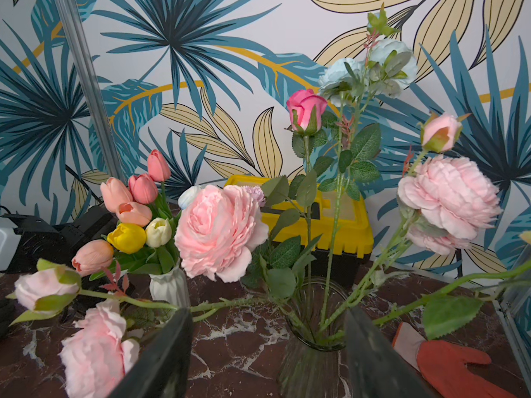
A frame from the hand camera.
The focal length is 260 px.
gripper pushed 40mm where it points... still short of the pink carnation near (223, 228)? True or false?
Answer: True
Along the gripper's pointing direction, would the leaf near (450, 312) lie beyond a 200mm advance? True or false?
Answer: False
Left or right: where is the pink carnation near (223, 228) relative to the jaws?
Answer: left
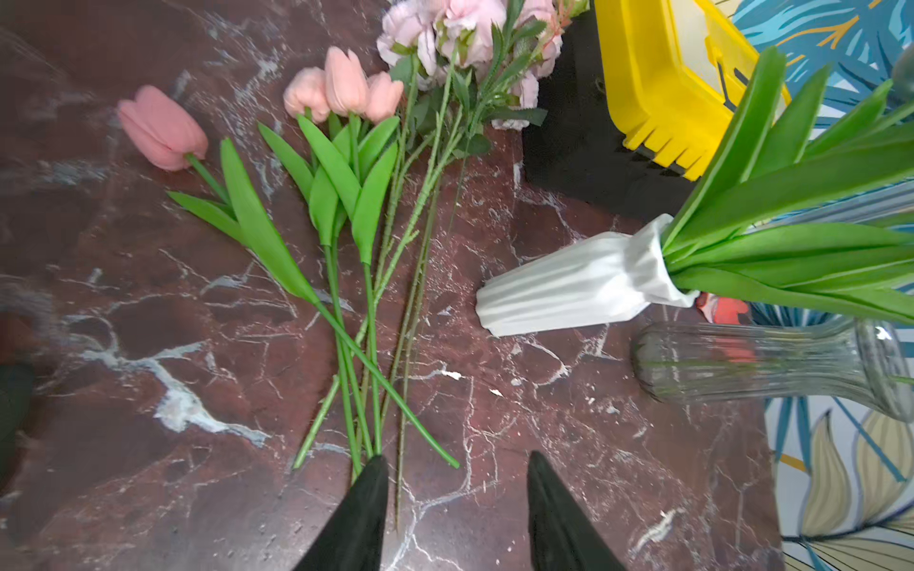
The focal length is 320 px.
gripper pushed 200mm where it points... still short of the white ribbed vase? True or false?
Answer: False
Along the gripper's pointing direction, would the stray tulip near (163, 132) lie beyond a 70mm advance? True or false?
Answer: True
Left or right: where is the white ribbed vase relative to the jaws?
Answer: right
